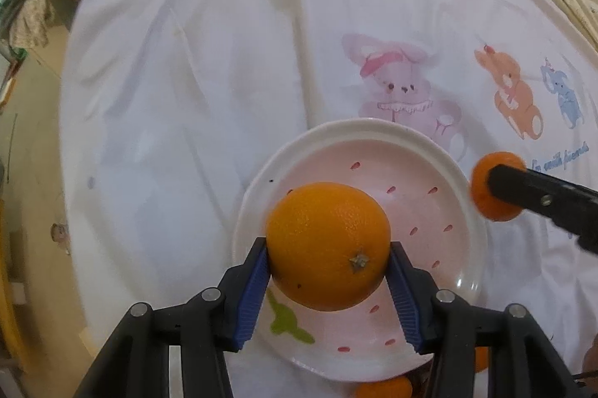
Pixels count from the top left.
the large orange at [326, 232] ↔ the pink strawberry-pattern plate at [415, 181] distance: 14 cm
width (the large orange at [326, 232]): 5 cm
nearer to lens (the large orange at [326, 232] / the white cloth): the large orange
